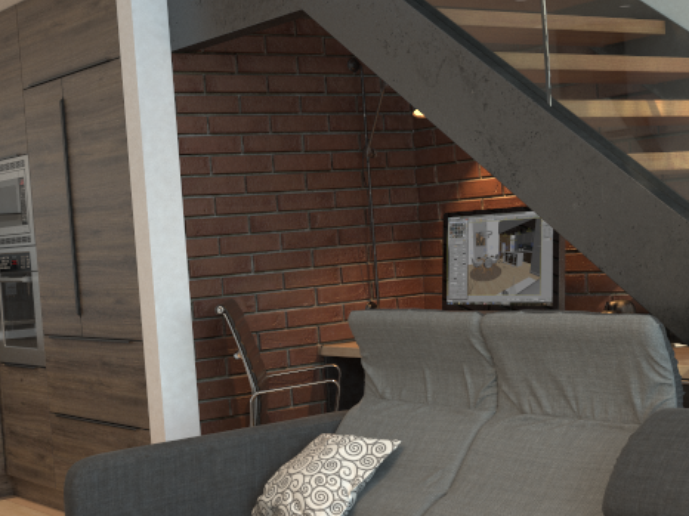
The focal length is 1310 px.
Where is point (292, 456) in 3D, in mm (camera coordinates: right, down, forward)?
(-161, 612, 4049)

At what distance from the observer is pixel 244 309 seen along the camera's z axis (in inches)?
216

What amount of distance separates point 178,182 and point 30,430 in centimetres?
182

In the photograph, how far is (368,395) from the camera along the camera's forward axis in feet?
13.7

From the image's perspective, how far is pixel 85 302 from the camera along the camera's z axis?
5.79 meters

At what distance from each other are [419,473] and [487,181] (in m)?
2.17

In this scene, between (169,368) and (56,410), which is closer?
(169,368)

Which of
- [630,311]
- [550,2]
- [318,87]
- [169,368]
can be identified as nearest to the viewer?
[550,2]

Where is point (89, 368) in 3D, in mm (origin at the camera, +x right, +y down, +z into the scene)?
(-1121, 489, 5811)

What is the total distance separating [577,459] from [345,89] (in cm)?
288

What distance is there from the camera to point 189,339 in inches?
210

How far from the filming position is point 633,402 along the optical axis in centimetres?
323

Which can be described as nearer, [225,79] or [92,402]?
[225,79]

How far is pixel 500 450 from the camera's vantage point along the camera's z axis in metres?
3.50

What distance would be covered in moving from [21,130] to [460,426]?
333 cm

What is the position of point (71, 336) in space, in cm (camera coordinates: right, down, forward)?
(-124, 36, 599)

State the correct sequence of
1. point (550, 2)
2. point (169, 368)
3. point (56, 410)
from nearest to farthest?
point (550, 2) < point (169, 368) < point (56, 410)

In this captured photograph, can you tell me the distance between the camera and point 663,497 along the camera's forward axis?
112 inches

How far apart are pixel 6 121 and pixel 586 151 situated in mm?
3718

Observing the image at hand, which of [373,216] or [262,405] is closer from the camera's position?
[262,405]

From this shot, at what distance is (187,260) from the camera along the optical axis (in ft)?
17.5

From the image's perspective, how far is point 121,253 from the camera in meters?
5.45

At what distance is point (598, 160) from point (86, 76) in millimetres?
2844
